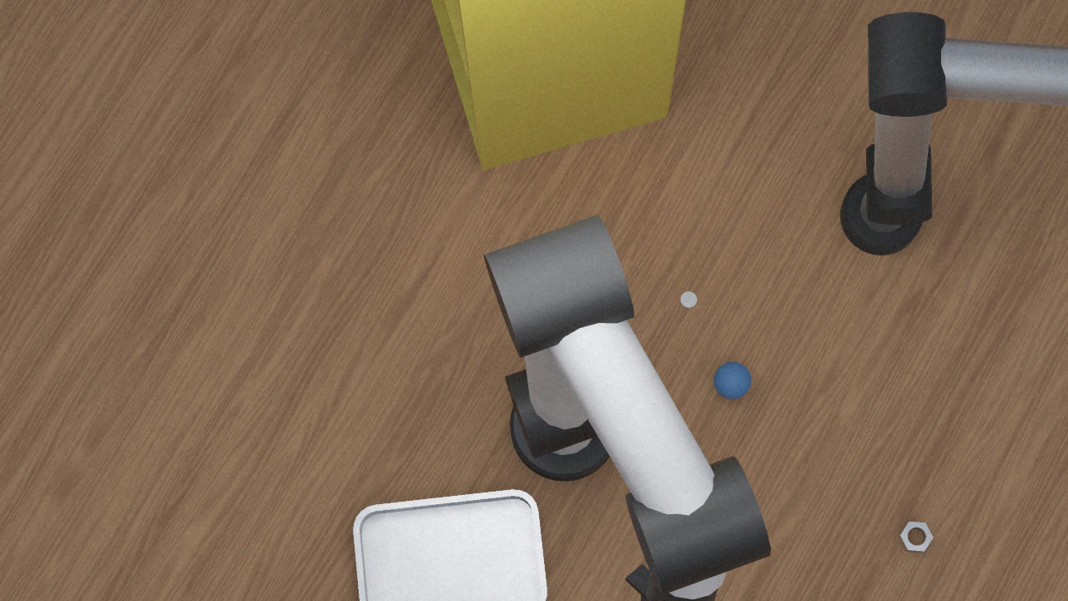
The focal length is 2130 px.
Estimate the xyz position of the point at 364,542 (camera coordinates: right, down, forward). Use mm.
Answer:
(-192, 274, 2411)

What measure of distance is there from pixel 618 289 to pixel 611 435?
138mm

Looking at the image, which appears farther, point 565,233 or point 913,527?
point 913,527

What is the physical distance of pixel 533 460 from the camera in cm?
239.7

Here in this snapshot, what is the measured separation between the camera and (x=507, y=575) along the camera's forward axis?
240.1cm

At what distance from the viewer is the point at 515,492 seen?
2.393m

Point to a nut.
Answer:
(923, 530)

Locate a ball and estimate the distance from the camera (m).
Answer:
[732,380], 2.406 m

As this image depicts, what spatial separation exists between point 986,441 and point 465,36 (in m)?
0.806

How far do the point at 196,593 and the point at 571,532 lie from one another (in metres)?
0.429

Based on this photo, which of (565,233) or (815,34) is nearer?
(565,233)

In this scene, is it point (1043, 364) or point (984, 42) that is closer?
point (984, 42)

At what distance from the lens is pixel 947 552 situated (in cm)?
240.3

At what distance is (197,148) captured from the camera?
8.263 ft

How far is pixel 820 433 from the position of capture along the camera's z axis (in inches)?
95.84

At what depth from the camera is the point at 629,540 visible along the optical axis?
241.0 cm

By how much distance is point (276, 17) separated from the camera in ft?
8.378

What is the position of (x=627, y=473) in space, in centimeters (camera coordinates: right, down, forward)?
(8.0, 14.9, 183.8)

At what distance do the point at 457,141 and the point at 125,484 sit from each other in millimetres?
553
